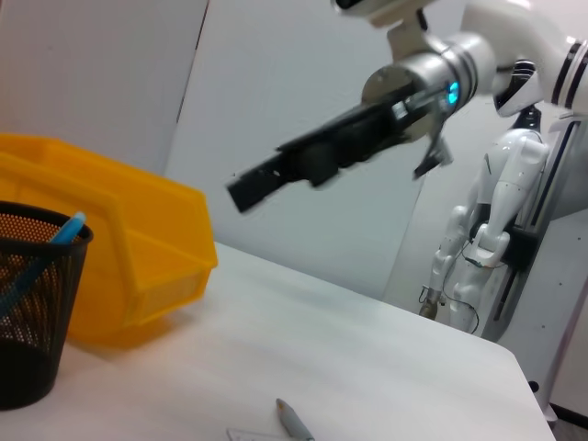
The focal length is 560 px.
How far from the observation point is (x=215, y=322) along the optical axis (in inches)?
21.86

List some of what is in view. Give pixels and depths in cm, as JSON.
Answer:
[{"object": "pen holder", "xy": [32, 302], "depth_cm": 32.3}]

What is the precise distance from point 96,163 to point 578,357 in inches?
103.94

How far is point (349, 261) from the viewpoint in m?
0.886

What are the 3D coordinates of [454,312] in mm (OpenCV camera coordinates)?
(532, 288, 1796)

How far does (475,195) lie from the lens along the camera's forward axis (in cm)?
208.5

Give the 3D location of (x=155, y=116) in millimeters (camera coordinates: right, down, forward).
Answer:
(-198, -160, 845)

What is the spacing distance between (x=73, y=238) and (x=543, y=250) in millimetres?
1829

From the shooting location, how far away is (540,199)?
6.170 ft

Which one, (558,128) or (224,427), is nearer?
(224,427)

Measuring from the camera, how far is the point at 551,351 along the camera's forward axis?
6.308ft

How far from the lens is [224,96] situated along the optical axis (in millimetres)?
895

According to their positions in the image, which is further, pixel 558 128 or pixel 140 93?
pixel 558 128

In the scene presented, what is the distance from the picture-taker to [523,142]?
1787 mm

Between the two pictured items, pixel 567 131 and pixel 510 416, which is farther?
pixel 567 131

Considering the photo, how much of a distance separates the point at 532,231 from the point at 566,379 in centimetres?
111.8

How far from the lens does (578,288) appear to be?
6.135 feet

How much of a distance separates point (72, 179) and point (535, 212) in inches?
69.88
